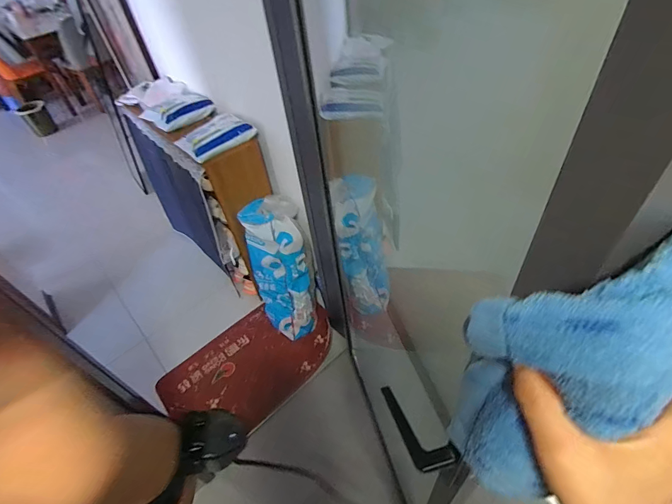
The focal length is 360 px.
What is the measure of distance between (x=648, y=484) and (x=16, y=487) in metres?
0.26

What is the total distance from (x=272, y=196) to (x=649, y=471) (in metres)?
1.52

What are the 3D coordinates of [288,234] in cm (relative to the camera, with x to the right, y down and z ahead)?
(-18.5, -6.7, 141.7)

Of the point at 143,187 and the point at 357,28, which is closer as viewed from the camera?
the point at 357,28

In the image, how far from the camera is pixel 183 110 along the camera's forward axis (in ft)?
4.91

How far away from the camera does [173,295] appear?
6.741 ft

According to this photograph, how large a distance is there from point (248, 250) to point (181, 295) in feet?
2.50

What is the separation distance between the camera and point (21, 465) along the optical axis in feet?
0.40

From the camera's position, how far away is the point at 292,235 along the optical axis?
1426 millimetres

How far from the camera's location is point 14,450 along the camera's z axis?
12.2cm

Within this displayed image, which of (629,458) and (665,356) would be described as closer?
(665,356)

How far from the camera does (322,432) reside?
1458mm

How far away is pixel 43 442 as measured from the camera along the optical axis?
0.13 meters

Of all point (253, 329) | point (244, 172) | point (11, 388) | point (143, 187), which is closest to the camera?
point (11, 388)

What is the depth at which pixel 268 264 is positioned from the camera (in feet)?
4.95

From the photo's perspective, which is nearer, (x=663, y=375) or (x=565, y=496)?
(x=663, y=375)

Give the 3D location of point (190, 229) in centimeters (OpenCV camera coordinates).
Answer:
(-86.5, -13.3, 216.0)

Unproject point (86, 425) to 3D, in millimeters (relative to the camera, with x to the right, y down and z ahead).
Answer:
(-93, 65, 137)

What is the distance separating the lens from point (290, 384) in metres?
1.57

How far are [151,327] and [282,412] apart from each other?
85.0 cm

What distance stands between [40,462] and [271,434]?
58.86 inches

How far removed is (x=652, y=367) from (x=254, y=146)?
144.6 cm

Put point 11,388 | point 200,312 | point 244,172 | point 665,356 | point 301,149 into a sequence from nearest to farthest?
point 11,388, point 665,356, point 301,149, point 244,172, point 200,312
